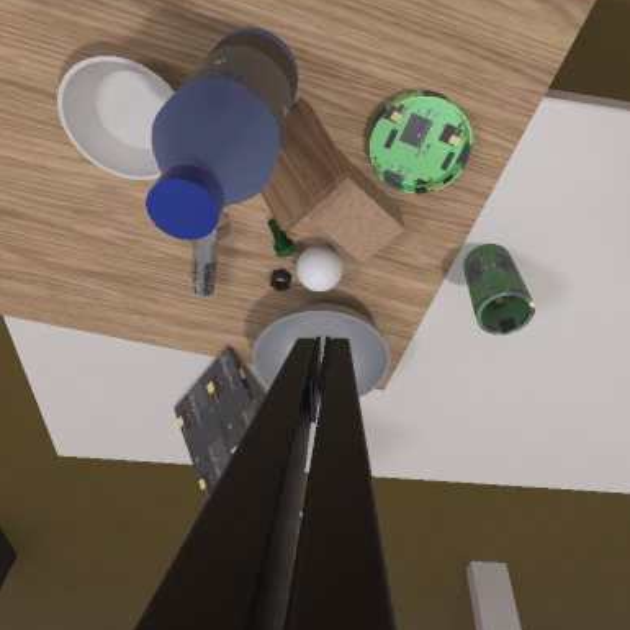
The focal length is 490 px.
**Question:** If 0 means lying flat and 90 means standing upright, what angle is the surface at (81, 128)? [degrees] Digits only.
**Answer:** 62

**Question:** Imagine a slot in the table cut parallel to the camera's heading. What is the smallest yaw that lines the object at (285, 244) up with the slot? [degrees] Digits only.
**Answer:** 20

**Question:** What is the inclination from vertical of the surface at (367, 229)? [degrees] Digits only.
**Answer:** 90

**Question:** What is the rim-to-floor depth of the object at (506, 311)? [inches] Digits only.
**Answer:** 2.8

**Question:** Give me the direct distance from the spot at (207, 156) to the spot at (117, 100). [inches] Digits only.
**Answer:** 8.0

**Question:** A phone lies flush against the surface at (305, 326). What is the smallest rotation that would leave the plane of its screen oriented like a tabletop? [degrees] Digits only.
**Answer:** 1

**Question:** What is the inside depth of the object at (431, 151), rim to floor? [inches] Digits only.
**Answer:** 0.5

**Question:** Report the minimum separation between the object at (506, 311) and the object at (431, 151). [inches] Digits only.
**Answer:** 3.3

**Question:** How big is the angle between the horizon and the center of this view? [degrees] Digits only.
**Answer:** 47

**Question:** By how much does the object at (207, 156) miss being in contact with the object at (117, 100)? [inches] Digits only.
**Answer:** 0.7

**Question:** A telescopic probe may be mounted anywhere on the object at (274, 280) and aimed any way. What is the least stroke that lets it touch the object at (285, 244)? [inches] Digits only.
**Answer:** 0.9

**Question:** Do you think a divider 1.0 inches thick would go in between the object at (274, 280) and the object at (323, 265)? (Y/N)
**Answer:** N.

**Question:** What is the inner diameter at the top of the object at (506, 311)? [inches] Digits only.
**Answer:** 1.7

